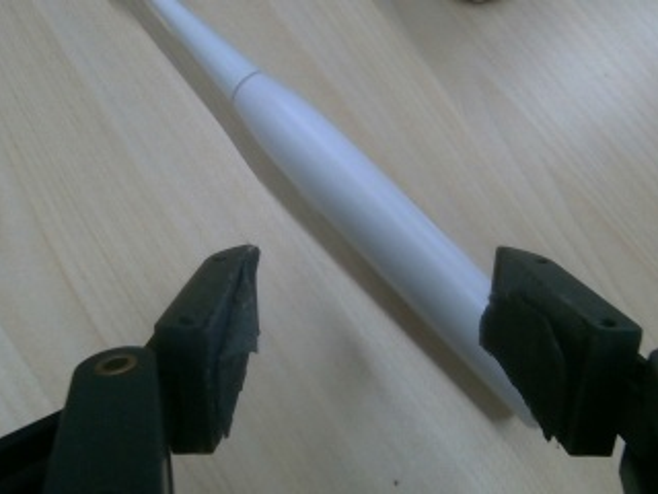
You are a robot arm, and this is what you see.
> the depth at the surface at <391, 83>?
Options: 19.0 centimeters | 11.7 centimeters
19.0 centimeters
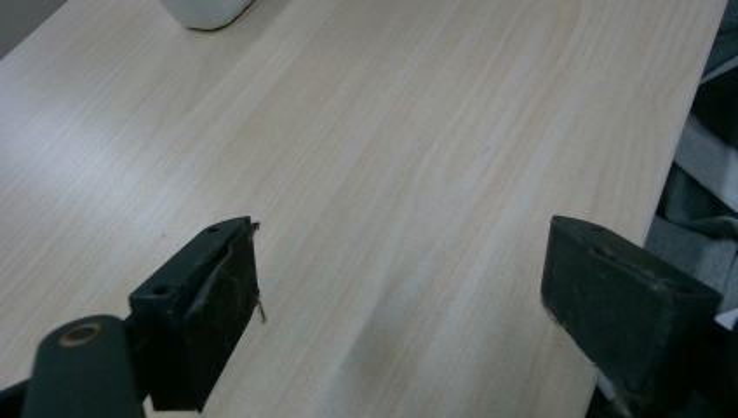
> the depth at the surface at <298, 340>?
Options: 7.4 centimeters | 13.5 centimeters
13.5 centimeters
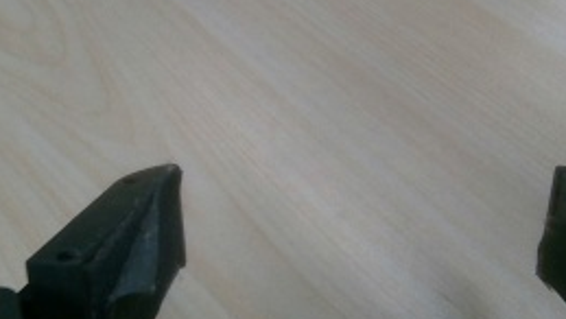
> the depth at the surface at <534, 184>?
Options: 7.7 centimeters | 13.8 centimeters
13.8 centimeters
